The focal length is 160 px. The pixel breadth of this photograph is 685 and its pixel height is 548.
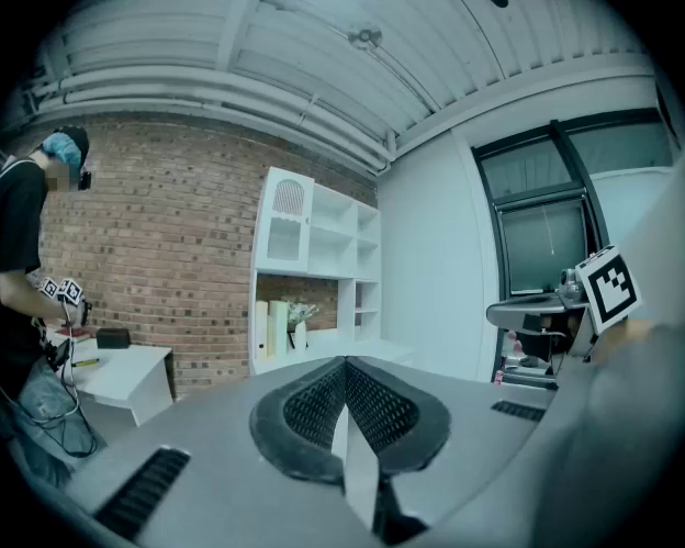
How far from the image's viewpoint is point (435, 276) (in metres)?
1.275

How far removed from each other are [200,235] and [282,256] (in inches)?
23.93

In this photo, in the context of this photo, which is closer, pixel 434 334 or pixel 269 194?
pixel 269 194

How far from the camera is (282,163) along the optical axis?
1263mm

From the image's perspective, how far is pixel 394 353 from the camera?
3.347 ft

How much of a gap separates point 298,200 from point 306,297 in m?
0.734

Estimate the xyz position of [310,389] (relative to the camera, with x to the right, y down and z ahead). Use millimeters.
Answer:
(-16, 56, 71)

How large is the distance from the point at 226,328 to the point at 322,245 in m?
0.953

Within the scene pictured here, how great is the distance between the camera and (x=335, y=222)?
1.451 m

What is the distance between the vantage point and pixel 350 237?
1.270 metres

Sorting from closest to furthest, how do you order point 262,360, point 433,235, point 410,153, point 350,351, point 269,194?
point 262,360 → point 269,194 → point 350,351 → point 433,235 → point 410,153

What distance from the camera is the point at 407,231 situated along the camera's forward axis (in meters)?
1.530

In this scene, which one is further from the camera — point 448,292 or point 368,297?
point 368,297

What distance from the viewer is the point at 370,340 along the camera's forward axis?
4.218ft

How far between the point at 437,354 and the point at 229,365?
1.567 metres

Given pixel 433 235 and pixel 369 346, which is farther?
pixel 433 235

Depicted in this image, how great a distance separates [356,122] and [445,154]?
977 millimetres

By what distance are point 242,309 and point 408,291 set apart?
1.374 meters

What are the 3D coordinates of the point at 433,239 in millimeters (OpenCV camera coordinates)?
(785, -297, 1320)

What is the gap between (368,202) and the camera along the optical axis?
185.1 centimetres

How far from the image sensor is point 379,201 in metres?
1.885

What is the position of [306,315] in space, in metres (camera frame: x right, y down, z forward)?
(-0.219, 0.257, 0.990)

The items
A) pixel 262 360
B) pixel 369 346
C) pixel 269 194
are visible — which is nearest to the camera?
pixel 262 360
